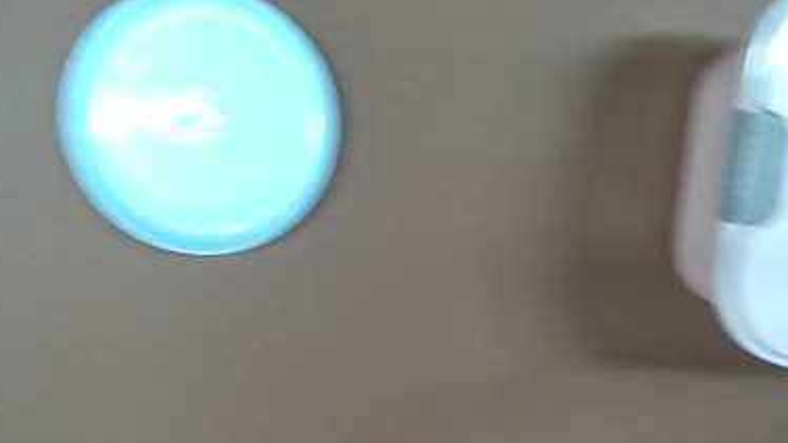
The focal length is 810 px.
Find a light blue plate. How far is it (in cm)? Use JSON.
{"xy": [197, 111], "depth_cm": 56.8}
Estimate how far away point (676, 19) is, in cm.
59.6
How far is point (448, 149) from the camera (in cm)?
60.0
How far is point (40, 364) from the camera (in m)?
0.601
